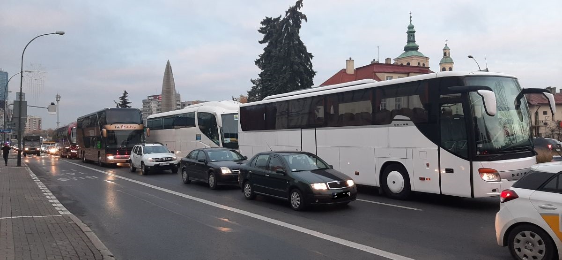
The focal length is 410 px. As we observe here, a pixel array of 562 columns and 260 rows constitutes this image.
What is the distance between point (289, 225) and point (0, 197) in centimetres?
998

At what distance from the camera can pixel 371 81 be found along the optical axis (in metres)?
13.2

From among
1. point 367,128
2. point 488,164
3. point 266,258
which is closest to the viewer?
point 266,258

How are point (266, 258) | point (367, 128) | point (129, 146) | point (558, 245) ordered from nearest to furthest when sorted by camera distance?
point (558, 245) → point (266, 258) → point (367, 128) → point (129, 146)

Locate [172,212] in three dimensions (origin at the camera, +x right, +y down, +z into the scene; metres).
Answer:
(-2.71, 2.06, 10.33)

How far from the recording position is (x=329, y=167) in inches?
442

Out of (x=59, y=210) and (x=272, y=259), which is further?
(x=59, y=210)

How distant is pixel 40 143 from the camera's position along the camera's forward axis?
6391 centimetres

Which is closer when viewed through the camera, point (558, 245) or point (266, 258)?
point (558, 245)

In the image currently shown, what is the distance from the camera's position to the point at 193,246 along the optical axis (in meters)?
7.08

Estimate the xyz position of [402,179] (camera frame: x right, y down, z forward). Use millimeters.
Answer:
(3406, 1385, 11609)

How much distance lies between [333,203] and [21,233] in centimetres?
650

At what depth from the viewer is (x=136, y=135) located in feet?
90.9

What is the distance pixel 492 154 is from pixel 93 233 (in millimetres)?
8852

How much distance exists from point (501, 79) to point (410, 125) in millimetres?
2507

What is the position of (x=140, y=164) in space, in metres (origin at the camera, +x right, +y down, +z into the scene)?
(-7.56, 1.82, 22.27)

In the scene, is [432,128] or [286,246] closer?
[286,246]

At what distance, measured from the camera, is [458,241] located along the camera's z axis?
7.15 meters

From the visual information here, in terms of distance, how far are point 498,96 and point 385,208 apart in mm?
3956

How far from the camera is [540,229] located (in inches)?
214

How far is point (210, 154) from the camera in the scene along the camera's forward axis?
15.7 m

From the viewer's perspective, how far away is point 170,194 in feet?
45.4

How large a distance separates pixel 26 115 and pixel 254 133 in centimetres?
2191
